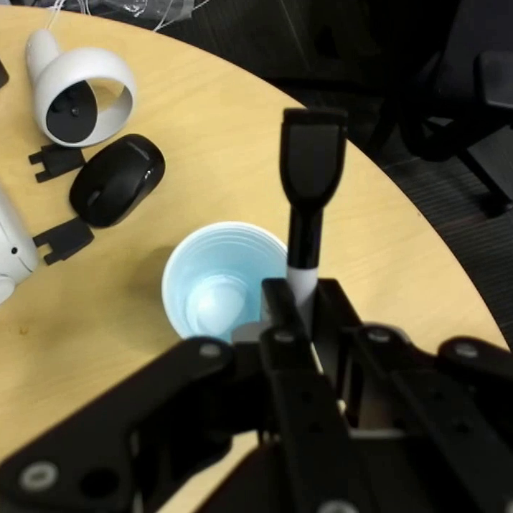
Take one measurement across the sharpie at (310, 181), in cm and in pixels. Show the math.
Actual size ~ 6.1 cm
Endpoints: (302, 307), (315, 110)
Size in pixels = sqrt((315 - 302)**2 + (307 - 110)**2) = 197 px
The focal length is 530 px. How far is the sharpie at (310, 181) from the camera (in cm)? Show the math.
Depth = focal length * actual size / size in pixels = 530 * 6.1 / 197 = 16.4 cm
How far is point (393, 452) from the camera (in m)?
0.092
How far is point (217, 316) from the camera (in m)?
0.459
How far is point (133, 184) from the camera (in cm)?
46.8
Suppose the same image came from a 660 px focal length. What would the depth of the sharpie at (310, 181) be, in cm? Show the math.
Depth = focal length * actual size / size in pixels = 660 * 6.1 / 197 = 20.4 cm
